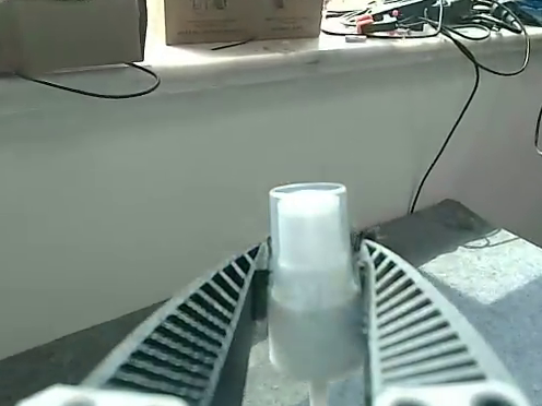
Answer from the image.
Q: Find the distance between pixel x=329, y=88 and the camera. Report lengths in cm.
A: 57.2 centimeters.
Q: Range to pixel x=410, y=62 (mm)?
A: 620 millimeters.
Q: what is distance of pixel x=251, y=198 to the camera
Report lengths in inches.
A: 22.3 inches.
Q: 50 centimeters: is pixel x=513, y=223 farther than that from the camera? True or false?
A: True.
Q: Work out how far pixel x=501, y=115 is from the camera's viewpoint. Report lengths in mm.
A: 791 millimeters.
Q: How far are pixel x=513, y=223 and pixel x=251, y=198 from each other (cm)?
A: 62.2 centimeters.
